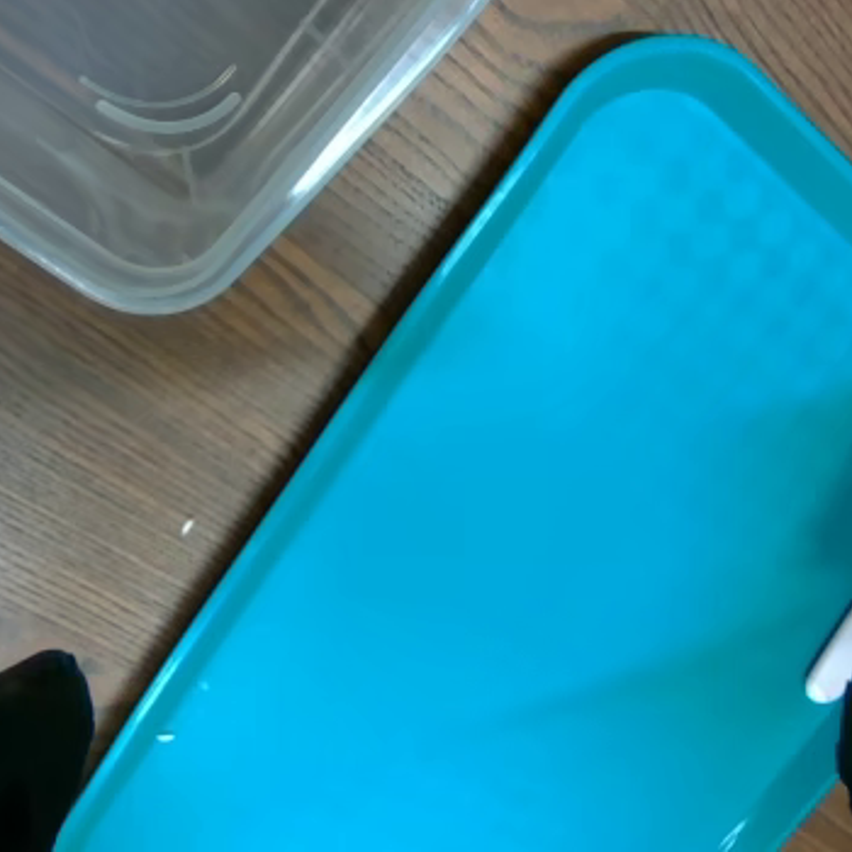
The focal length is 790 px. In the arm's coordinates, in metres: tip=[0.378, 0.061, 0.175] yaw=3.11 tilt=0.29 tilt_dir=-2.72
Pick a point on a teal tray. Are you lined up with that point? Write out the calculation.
Teal tray: at (490, 660)
Going straight down, the gripper lands at: (322, 343)
Error right in the image ~ 0.061 m
Error up in the image ~ -0.134 m
Image right, in the arm's axes = (cos(yaw), sin(yaw)) = (cos(3.11), sin(3.11)) = (-1.000, 0.032)
Image up, in the arm's axes = (-sin(yaw), cos(yaw)) = (-0.032, -1.000)
Move = error right * image right + error up * image up = 0.061 * (-1.000, 0.032) + (-0.134) * (-0.032, -1.000) = (-0.057, 0.136) m
Target = tip + move = (0.378, 0.061) + (-0.057, 0.136) = (0.321, 0.197) m
Distance to move = sqrt((-0.057)**2 + 0.136**2) = 0.147 m
Lined up (within 0.02 m)? 0.147 >= 0.02, so no
